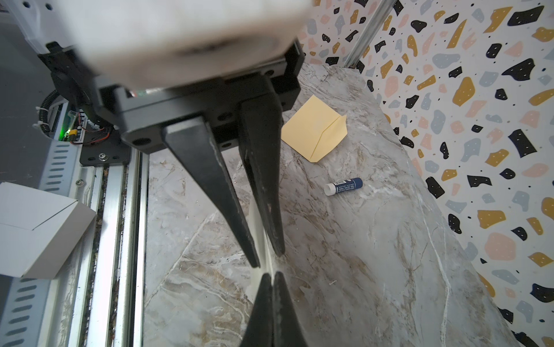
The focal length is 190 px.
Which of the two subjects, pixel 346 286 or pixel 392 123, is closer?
pixel 346 286

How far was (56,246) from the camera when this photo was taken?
0.250 meters

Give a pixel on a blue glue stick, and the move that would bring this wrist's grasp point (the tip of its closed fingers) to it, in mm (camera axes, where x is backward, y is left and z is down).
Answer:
(343, 186), offset (-355, -165, -19)

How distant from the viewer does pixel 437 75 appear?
1.777ft

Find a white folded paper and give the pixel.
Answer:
[36,228]

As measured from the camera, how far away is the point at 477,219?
1.603ft

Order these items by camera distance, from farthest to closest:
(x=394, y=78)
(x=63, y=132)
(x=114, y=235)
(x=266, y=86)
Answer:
1. (x=394, y=78)
2. (x=63, y=132)
3. (x=114, y=235)
4. (x=266, y=86)

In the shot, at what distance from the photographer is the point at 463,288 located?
443 mm

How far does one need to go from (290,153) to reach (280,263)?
235mm

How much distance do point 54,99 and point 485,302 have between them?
98.8 cm

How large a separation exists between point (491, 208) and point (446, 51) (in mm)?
389

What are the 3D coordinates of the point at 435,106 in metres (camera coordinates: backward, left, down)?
(-0.553, -0.463, -0.172)

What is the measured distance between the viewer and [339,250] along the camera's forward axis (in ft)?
1.310

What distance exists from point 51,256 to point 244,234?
31.0 centimetres

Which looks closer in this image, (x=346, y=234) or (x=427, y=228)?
(x=346, y=234)

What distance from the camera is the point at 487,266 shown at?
0.478 m

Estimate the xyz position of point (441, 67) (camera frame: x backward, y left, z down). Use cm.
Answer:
(-53.3, -46.1, -26.5)

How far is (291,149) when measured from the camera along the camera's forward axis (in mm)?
488

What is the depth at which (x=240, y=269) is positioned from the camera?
332mm
